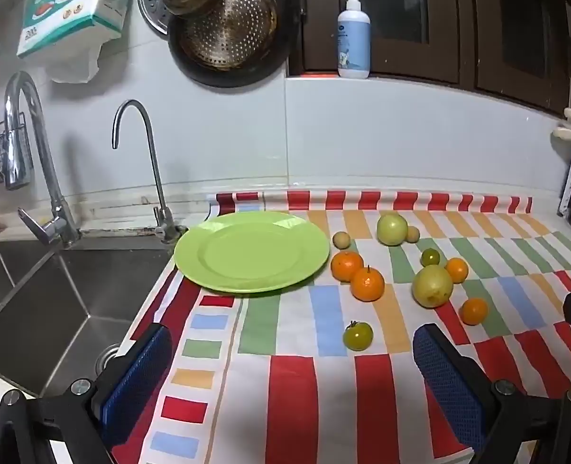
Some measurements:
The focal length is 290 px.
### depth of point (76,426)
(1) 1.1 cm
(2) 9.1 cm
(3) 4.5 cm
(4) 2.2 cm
(3)

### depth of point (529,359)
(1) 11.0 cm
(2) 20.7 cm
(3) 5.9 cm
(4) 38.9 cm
(2)

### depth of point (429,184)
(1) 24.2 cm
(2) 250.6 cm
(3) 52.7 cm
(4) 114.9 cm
(3)

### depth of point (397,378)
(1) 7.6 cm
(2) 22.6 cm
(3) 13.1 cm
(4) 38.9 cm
(2)

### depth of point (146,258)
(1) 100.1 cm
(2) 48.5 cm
(2)

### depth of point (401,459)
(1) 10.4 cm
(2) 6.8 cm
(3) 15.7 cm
(3)

